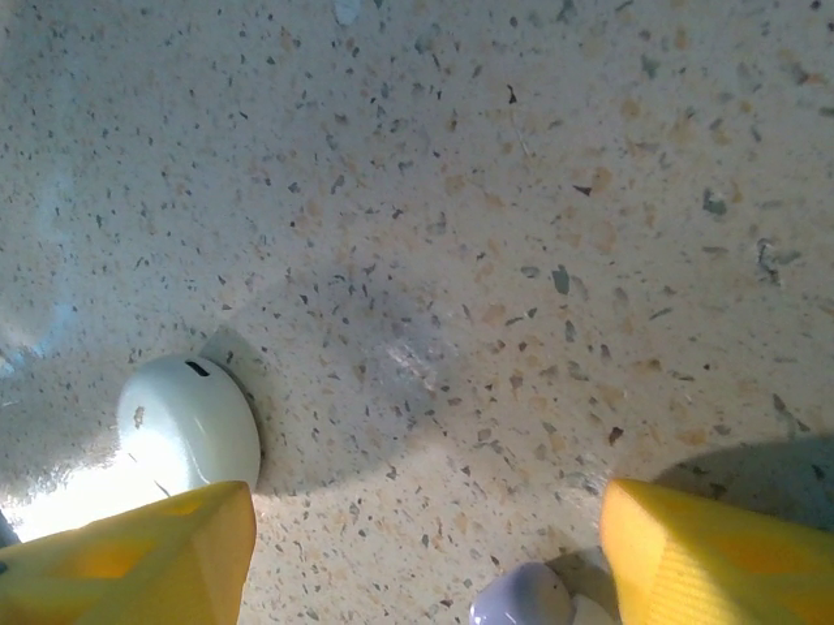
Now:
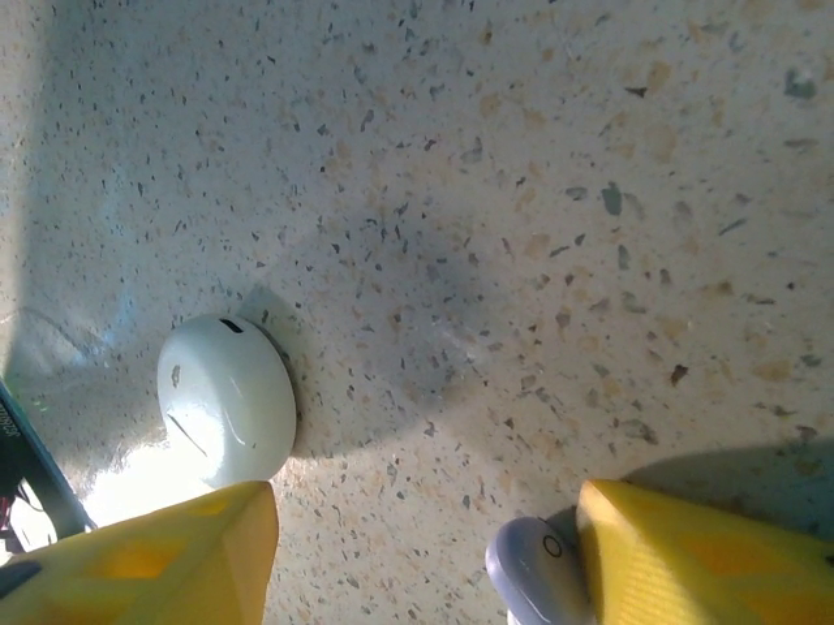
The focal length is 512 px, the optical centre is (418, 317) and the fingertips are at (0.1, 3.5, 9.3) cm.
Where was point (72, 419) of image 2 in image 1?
[10, 446]
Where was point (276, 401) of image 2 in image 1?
[241, 441]
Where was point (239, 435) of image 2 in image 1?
[204, 475]
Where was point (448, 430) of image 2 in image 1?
[409, 474]
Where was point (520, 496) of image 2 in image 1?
[475, 537]
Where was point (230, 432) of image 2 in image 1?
[194, 472]
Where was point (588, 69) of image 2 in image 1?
[542, 165]
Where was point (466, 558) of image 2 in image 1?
[424, 593]
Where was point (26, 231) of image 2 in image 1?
out of view
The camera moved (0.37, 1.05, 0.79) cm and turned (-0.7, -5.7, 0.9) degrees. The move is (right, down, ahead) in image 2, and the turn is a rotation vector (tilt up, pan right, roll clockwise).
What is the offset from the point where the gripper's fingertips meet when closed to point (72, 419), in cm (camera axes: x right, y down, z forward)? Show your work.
Same point in image 1: (10, 446)
Lens distortion: small
With the camera's turn undone = (10, 446) rotated by (0.7, 5.7, -0.9) degrees = (90, 436)
Parallax in x = 90 - 72 = 18 px
Pixels from centre = 90 - 418 = -328 px
Depth = (focal length × move right - pixels from centre × move ahead) / parallax = (512 × 0.37 - (-328) × 0.79) / 18 = (189.44 - (-259.12)) / 18 = 448.56 / 18 = 24.9 cm
Right of the camera ≈ -17.1 cm
Down from the camera ≈ 5.0 cm
From the fingertips = (right, down, depth) - fingertips = (-17.1, 5.0, 24.9) - (0.1, 3.5, 9.3) = (-17.2, 1.5, 15.6) cm
Would the fingertips close on that exact spot? no
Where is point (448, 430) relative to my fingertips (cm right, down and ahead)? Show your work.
Same point in image 1: (409, 474)
Lens distortion: small
With the camera's turn undone = (409, 474) rotated by (0.7, 5.7, -0.9) degrees = (462, 467)
Parallax in y = 467 - 430 = 37 px
Pixels from centre = 467 - 317 = 150 px
Depth = (focal length × move down - pixels from centre × move ahead) / parallax = (512 × 1.05 - 150 × 0.79) / 37 = (537.6 - 118.5) / 37 = 419.1 / 37 = 11.3 cm
Right of the camera = (x - centre x) × depth / focal length = (448 - 418) × 11.3 / 512 = 0.7 cm
Down from the camera = (y - centre y) × depth / focal length = (430 - 317) × 11.3 / 512 = 2.5 cm
From the fingertips = (right, down, depth) - fingertips = (0.7, 2.5, 11.3) - (0.1, 3.5, 9.3) = (0.6, -1.0, 2.0) cm
Would the fingertips close on that exact spot? no
